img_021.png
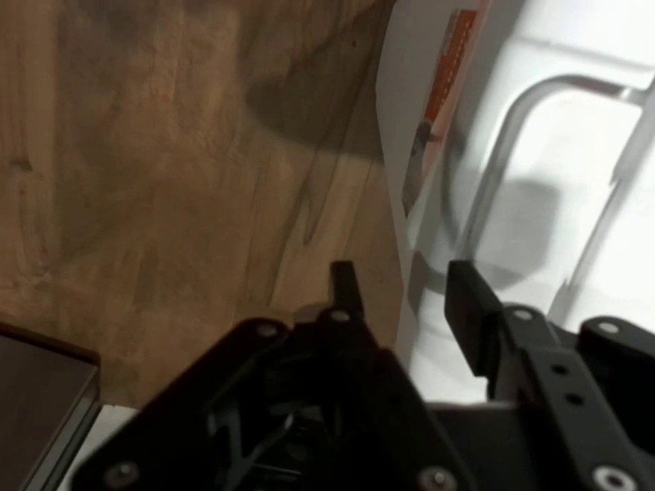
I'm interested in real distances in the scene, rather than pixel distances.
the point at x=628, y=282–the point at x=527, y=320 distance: 0.065 metres.
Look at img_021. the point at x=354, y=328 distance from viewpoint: 0.121 metres.
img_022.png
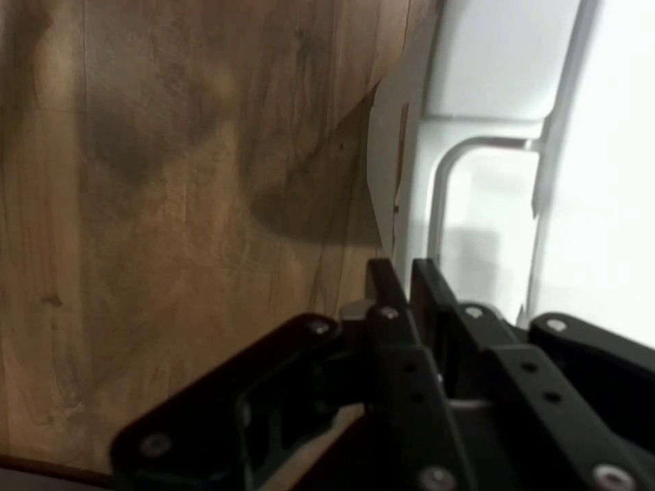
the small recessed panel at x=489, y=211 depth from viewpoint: 0.184 metres.
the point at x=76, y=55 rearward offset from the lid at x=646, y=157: 0.549 metres.
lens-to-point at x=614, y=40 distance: 0.164 metres.
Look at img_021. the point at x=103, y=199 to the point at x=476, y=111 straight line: 0.750 metres.
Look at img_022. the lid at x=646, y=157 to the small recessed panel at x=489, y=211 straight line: 0.054 metres.
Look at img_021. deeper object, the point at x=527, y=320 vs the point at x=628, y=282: The point at x=628, y=282.
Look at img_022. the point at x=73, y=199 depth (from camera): 0.776 metres.
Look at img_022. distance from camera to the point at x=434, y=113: 0.182 metres.
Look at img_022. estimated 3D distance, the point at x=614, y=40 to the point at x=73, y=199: 0.785 metres.
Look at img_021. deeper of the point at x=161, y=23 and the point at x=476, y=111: The point at x=161, y=23.
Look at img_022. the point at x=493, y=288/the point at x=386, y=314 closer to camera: The point at x=386, y=314.
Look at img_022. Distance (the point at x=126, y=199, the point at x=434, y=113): 0.691 metres.
